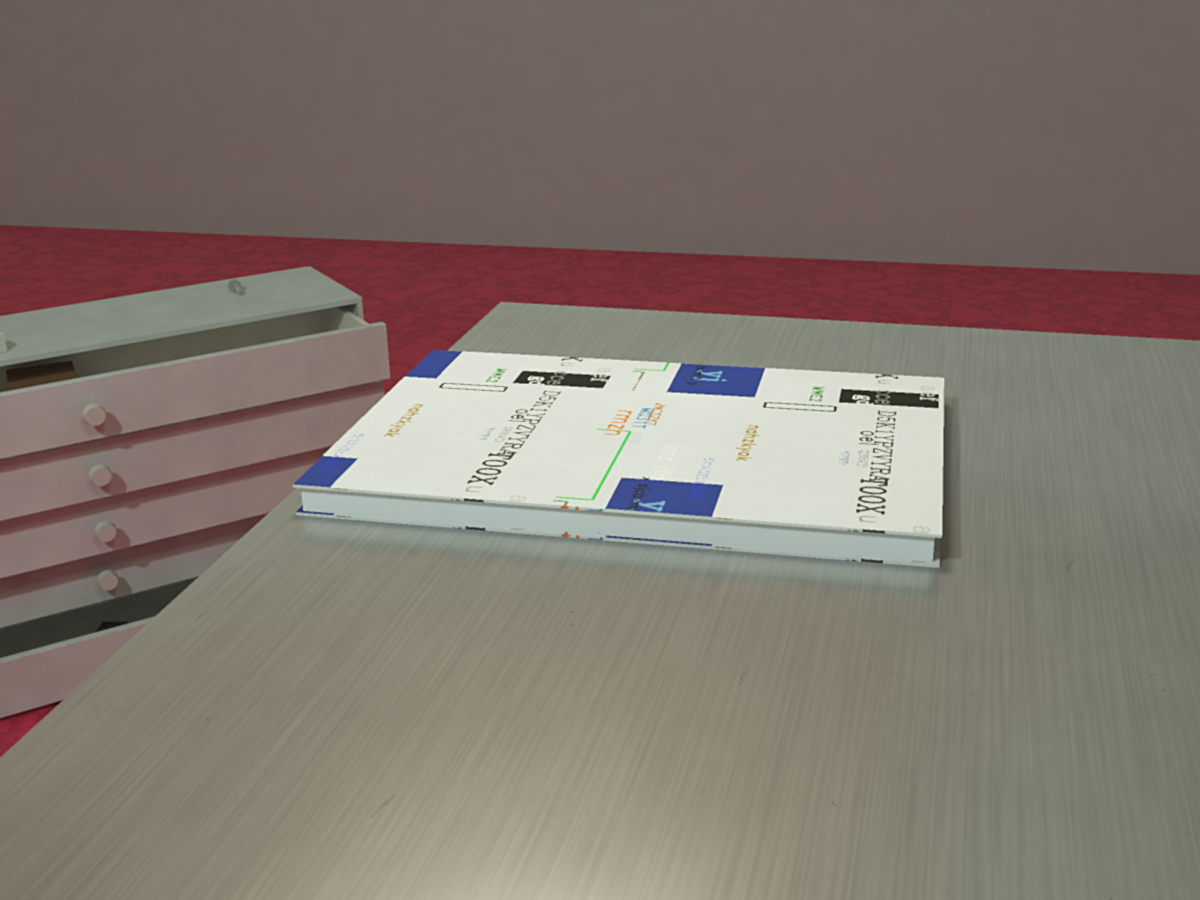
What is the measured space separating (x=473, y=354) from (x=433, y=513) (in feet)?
0.447

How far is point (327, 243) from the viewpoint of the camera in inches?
165.26

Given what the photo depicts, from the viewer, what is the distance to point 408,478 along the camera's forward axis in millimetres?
460

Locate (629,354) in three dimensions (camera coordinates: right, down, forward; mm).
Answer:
(12, -40, 605)

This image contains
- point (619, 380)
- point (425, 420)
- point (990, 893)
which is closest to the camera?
point (990, 893)

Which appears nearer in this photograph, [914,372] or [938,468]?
[938,468]

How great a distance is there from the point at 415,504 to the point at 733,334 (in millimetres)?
221

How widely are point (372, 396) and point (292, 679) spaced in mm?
1654

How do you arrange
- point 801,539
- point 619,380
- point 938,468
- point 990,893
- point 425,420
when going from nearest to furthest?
point 990,893
point 801,539
point 938,468
point 425,420
point 619,380

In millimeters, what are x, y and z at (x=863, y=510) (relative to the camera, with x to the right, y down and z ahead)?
(79, 18, 431)

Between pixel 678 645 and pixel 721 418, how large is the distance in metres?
0.140

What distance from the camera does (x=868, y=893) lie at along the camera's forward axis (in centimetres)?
28.8

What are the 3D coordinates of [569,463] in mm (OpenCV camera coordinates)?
(-10, 4, 469)

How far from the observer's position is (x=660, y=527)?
0.436 m

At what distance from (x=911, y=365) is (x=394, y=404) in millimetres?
212

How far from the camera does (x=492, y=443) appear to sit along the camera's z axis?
48.6 centimetres

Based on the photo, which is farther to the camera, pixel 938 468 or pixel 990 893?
pixel 938 468

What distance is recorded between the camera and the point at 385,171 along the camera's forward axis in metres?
4.131

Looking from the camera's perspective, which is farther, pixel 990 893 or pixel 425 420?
pixel 425 420

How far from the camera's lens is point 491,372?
1.818 ft

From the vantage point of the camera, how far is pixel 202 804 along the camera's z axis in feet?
1.049

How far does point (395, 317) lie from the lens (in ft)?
11.481

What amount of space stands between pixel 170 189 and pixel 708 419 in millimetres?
4111
